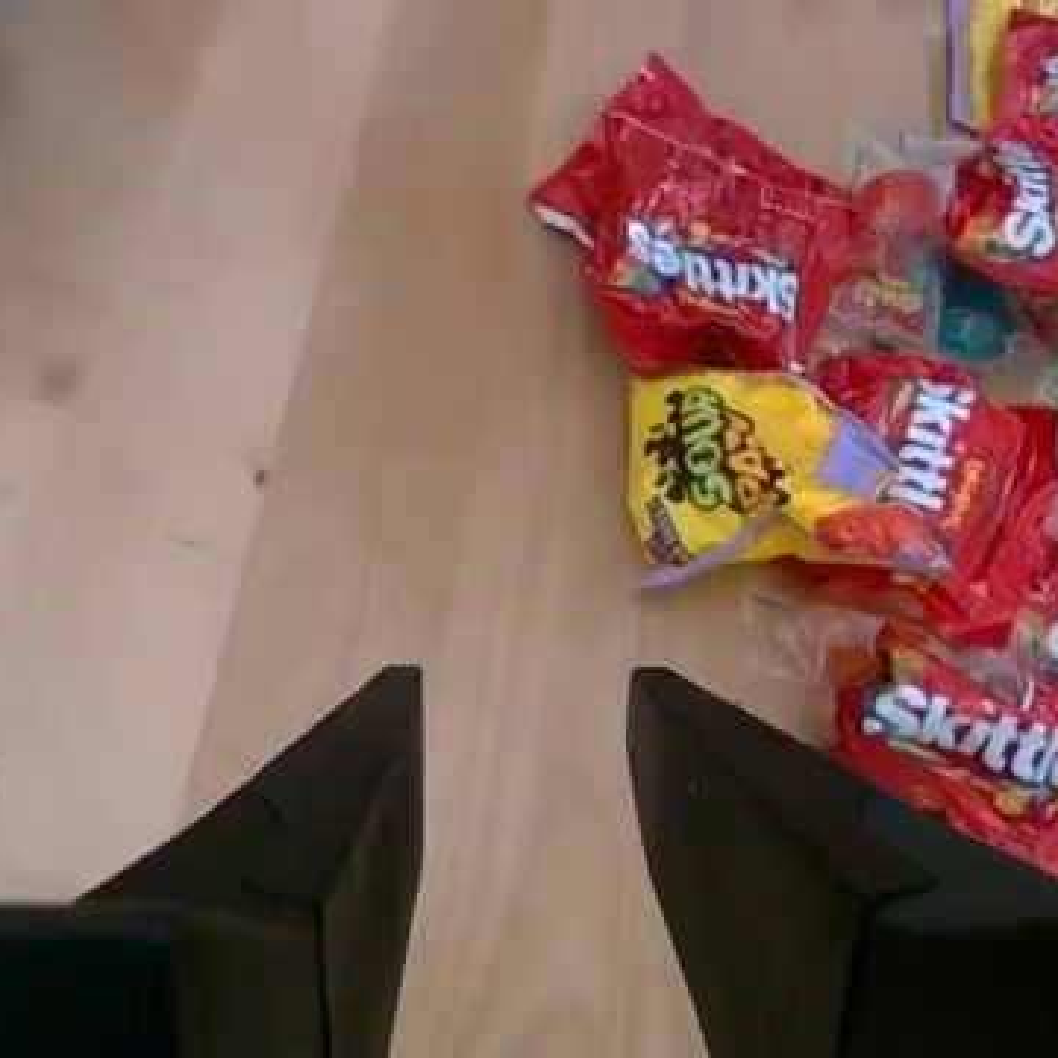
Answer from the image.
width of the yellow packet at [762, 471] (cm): 4.4
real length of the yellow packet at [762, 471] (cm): 6.4
